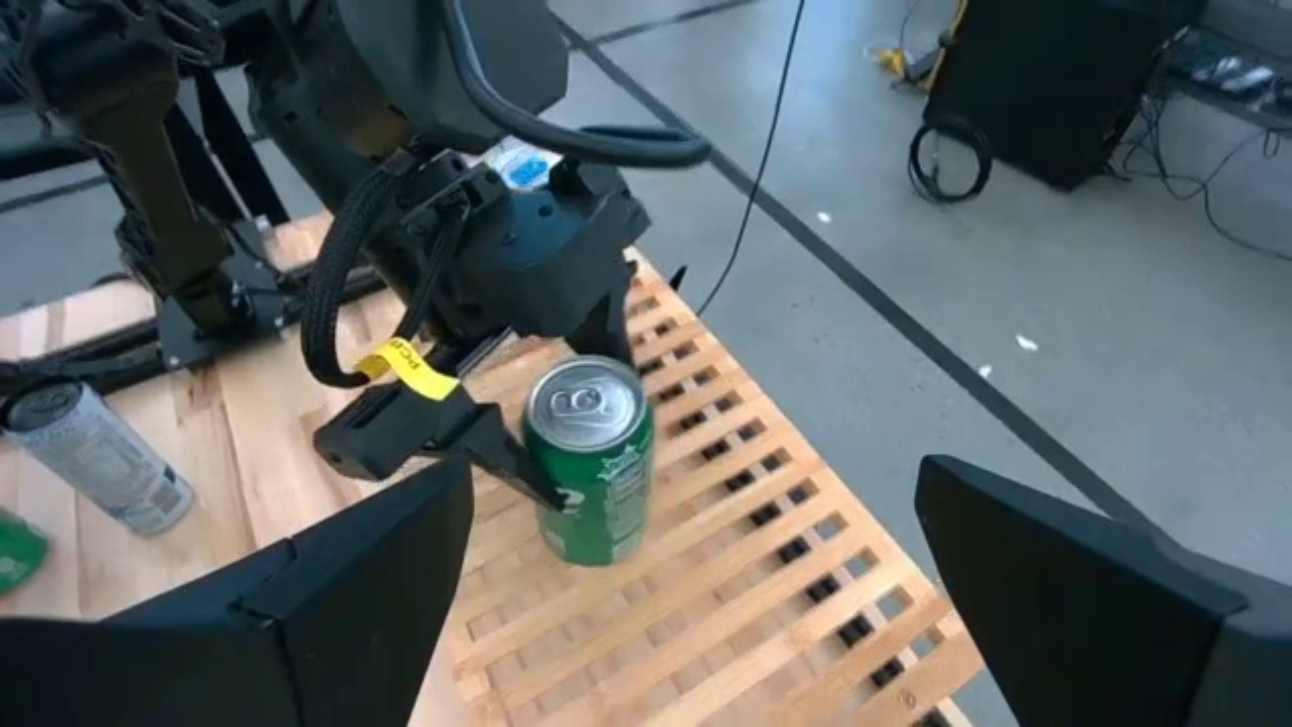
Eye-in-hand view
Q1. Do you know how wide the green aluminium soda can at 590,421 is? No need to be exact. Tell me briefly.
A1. 5 cm

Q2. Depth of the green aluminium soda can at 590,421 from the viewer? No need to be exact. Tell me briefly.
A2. Roughly 30 cm from the viewpoint.

